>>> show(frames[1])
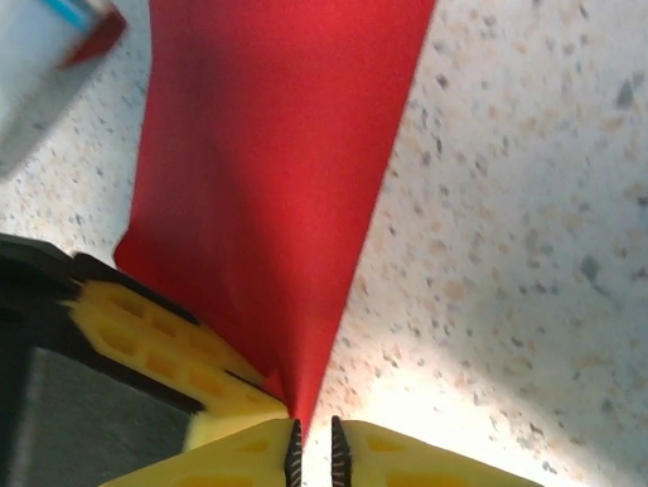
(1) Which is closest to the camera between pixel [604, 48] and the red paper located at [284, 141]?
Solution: Pixel [604, 48].
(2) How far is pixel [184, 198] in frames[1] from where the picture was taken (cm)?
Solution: Roughly 16.0cm.
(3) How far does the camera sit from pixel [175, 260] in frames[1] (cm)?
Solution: Roughly 16.5cm.
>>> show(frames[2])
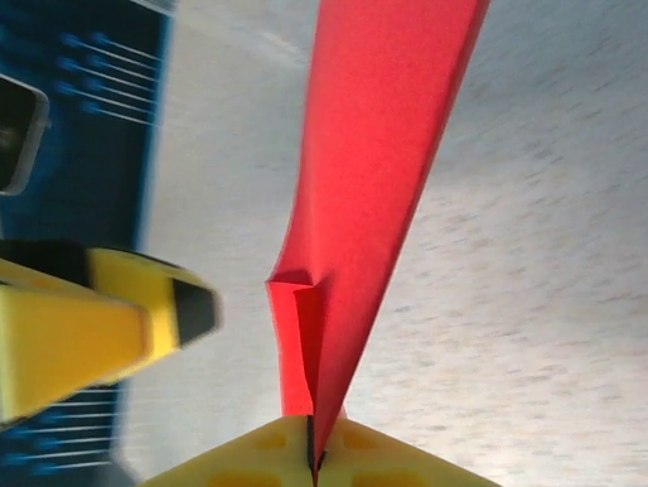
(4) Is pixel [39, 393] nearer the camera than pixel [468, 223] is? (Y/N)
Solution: Y.
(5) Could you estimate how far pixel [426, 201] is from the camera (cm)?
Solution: Roughly 31.5cm.
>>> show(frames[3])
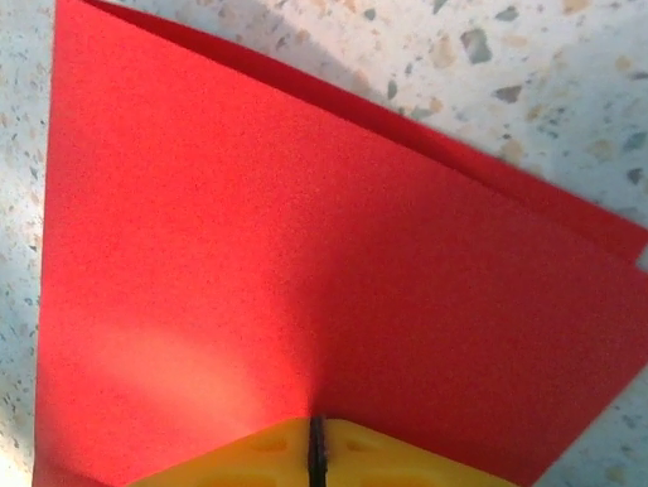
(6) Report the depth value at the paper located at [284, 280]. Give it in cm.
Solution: Roughly 8.5cm.
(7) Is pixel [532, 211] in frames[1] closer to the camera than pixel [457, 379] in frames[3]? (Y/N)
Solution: N.
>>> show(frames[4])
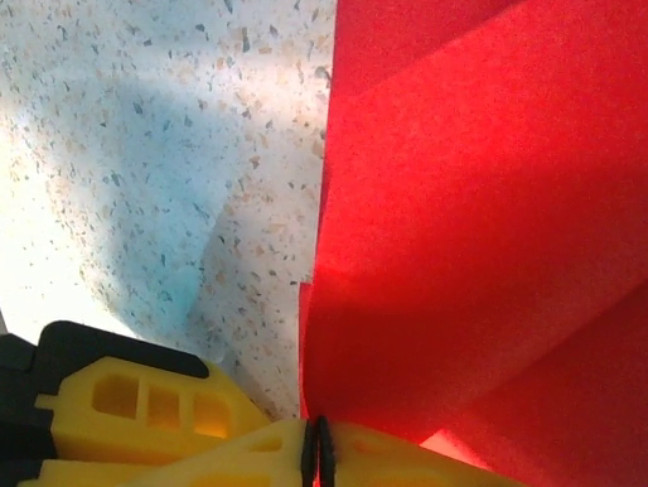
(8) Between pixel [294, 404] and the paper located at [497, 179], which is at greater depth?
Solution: Pixel [294, 404].
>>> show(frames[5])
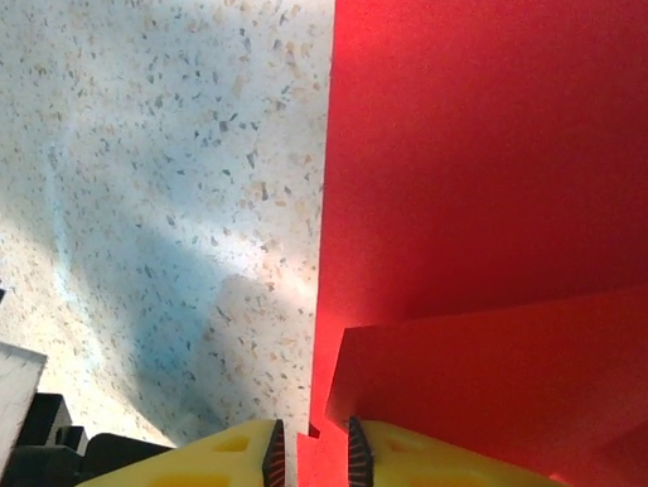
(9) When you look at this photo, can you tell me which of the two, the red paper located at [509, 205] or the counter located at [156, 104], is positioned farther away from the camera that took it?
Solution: The counter.
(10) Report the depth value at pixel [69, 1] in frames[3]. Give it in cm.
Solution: Roughly 8.7cm.
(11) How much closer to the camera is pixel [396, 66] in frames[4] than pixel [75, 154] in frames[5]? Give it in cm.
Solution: 10.2cm.
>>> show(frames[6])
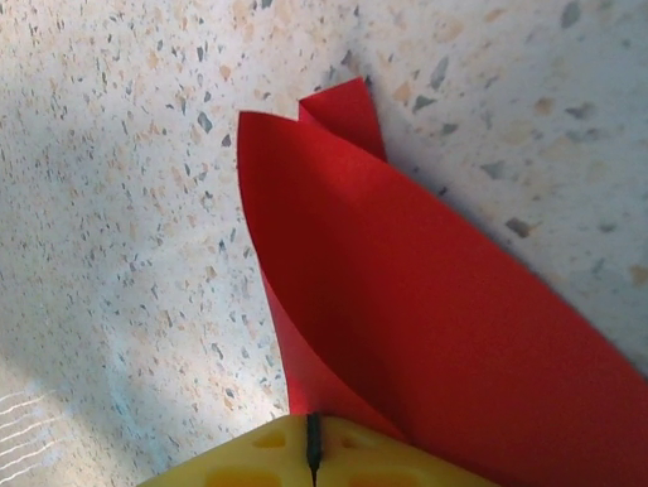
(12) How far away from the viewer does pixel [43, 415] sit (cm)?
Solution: Roughly 26.7cm.
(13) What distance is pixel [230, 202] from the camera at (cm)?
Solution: Roughly 9.8cm.
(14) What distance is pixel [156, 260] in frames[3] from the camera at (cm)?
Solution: Roughly 9.5cm.
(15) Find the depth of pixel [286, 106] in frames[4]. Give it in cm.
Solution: Roughly 10.0cm.
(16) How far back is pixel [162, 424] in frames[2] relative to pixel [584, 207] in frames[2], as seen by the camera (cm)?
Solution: Roughly 35.2cm.
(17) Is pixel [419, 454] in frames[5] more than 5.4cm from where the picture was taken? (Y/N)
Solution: Y.
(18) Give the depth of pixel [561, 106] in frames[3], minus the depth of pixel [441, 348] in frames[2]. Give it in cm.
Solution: -22.6cm.
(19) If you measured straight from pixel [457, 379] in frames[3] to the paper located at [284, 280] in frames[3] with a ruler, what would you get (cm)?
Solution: Roughly 3.2cm.
